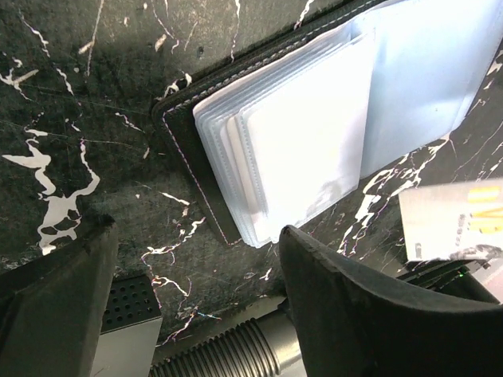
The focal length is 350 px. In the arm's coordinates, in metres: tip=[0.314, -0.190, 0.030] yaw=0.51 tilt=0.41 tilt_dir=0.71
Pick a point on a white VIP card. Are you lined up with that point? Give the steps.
White VIP card: pixel (467, 219)
Where the gripper would land: (183, 206)
Gap right in the image ≈ 0.109 m
Gap up in the image ≈ 0.006 m (measured parallel to the ground, though from here the point appears below the landing spot)
Image right, in the arm's axes = (cos(yaw), sin(yaw)) = (cos(0.51), sin(0.51)) = (0.873, 0.488)
Image up, in the arm's axes = (-sin(yaw), cos(yaw)) = (-0.488, 0.873)
Move = gap right * image right + gap up * image up = 0.109 * (0.873, 0.488) + 0.006 * (-0.488, 0.873) = (0.092, 0.058) m
Goal = tip + move = (0.314, -0.190) + (0.092, 0.058) = (0.406, -0.132) m
Length of the move = sqrt(0.092^2 + 0.058^2) = 0.109 m
Lined up (within 0.02 m)? 0.109 >= 0.02, so no
